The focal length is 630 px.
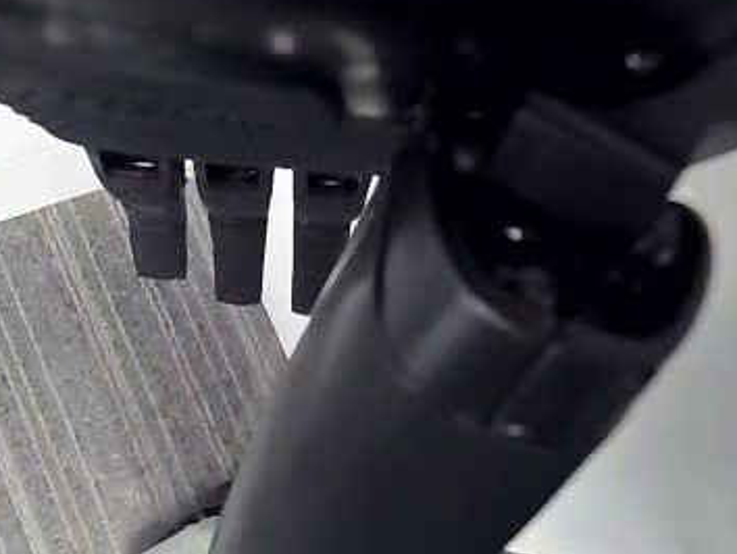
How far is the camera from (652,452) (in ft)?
0.492

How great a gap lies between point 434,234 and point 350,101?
0.015 meters

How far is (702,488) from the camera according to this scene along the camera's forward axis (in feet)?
0.455

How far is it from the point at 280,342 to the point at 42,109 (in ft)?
1.961

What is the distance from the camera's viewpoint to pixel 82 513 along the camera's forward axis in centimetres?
57.4

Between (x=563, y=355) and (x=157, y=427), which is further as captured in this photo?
(x=157, y=427)

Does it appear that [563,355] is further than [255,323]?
No

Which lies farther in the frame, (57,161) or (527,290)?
(57,161)

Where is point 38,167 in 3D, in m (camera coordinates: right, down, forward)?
(-0.323, -0.106, 0.610)

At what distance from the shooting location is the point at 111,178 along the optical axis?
0.349 feet

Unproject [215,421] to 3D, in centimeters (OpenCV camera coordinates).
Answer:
(-15.5, 14.5, 62.0)

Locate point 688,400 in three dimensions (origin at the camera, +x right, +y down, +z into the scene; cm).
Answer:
(6.4, 2.5, 13.1)

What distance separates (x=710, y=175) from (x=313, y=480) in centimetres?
7.9

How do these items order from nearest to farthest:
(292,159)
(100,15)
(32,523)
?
(100,15)
(292,159)
(32,523)

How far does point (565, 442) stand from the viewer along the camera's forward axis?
5.6 cm

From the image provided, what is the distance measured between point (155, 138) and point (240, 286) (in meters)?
0.090

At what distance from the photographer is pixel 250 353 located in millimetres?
644

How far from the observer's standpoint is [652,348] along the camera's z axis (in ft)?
0.174

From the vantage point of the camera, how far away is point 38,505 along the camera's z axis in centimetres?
56.7

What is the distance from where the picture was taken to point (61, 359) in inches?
23.90

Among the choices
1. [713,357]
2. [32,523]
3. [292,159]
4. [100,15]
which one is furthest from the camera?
[32,523]

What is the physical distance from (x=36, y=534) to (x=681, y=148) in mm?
654
